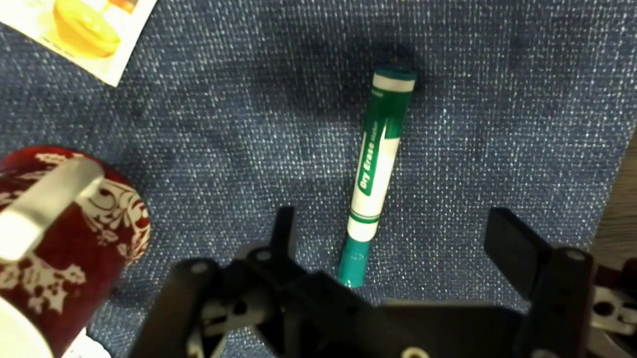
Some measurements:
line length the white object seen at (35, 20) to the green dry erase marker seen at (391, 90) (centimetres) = 16.5
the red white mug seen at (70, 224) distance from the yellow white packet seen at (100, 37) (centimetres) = 8.7
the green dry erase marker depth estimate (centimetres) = 16.8
